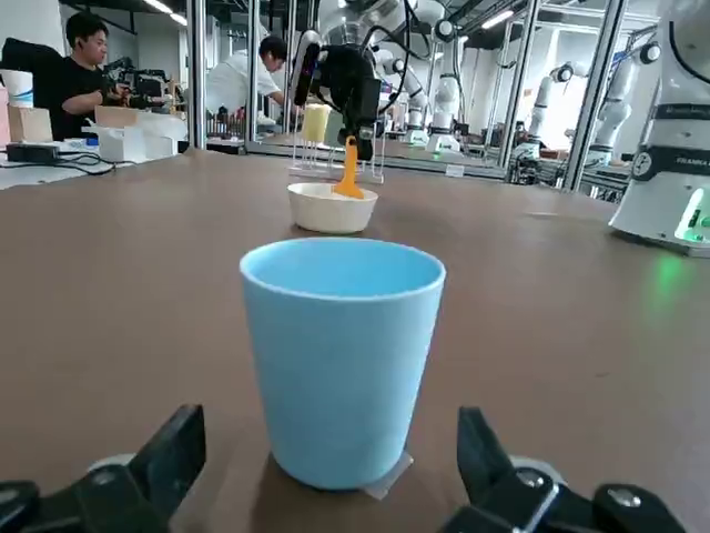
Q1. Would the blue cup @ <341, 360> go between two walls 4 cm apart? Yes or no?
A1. No

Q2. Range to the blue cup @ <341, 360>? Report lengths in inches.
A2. Roughly 5.3 in.

